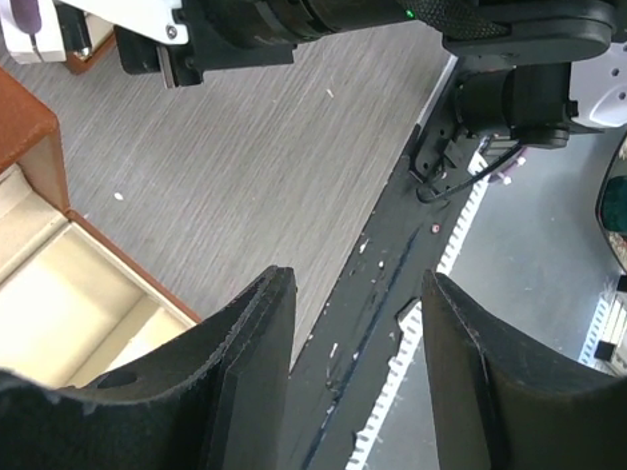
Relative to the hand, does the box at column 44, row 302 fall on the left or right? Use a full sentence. Relative to the gripper, the box at column 44, row 302 is on the left.
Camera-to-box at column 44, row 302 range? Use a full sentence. The distance from the camera to the box at column 44, row 302 is 30.5 cm.
